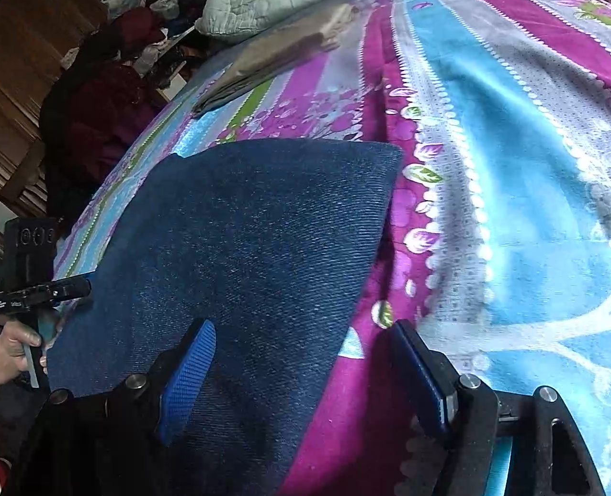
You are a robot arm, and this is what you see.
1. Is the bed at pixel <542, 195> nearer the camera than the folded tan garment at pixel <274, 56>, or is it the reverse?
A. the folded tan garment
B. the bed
B.
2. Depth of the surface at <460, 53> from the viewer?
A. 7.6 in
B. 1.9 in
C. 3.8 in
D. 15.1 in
A.
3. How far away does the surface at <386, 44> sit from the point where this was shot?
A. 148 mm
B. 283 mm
B.
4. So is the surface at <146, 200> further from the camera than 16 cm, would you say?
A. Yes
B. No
A.
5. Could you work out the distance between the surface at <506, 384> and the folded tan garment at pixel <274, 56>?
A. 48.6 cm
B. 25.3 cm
A.
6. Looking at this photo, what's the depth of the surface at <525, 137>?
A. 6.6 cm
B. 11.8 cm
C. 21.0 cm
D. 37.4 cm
B.
